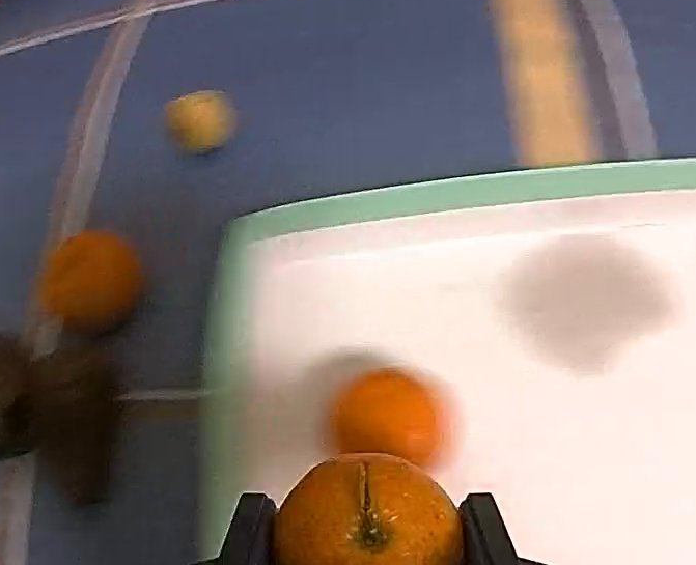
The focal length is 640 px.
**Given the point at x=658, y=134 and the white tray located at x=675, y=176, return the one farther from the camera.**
the point at x=658, y=134

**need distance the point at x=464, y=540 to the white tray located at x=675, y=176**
5.9 inches

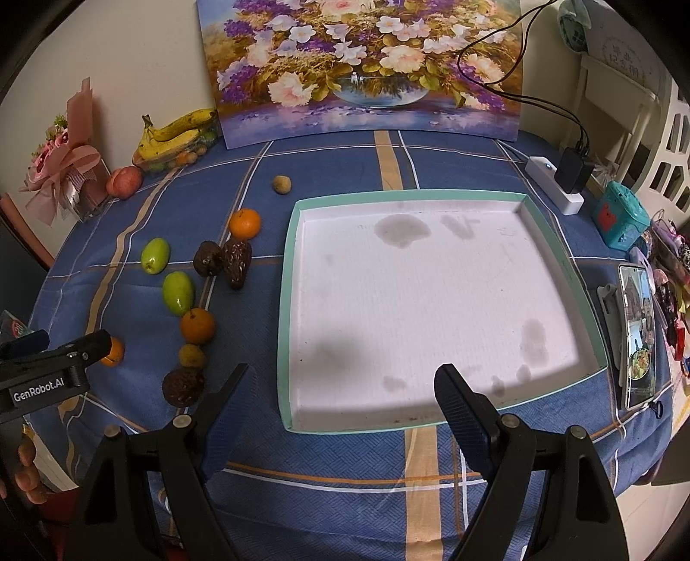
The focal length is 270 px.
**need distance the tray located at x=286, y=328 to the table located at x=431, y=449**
5.8 inches

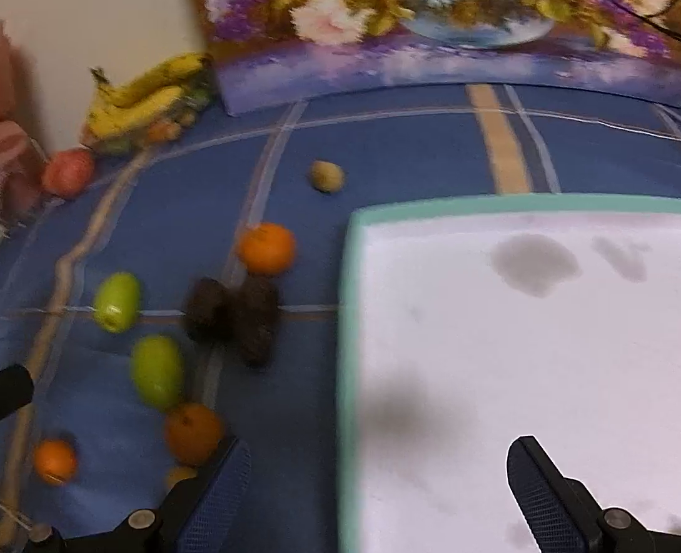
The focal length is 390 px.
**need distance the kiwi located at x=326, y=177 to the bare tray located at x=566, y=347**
8.2 inches

